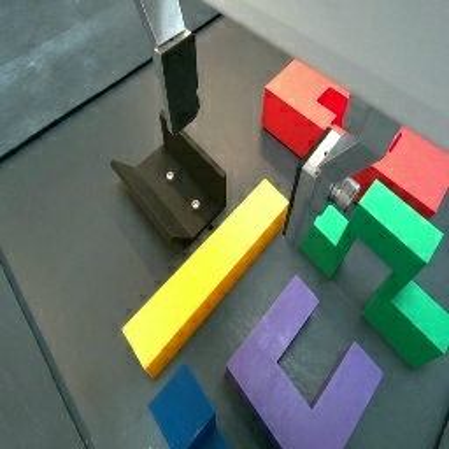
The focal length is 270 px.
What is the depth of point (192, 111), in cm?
17.0
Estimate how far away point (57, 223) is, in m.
0.345
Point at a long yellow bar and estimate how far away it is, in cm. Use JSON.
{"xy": [162, 328], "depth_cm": 25.1}
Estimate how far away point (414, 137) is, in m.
0.333
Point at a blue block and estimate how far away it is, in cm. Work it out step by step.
Pixel: (185, 414)
Edge pixels: (160, 429), (209, 403)
Apparent span = √((209 − 160)² + (429 − 403)²) = 55 px
Physical span ≈ 3.1 cm
Distance from the camera = focal length × physical span ÷ apparent span = 270 × 3.1 ÷ 55 = 15.2 cm
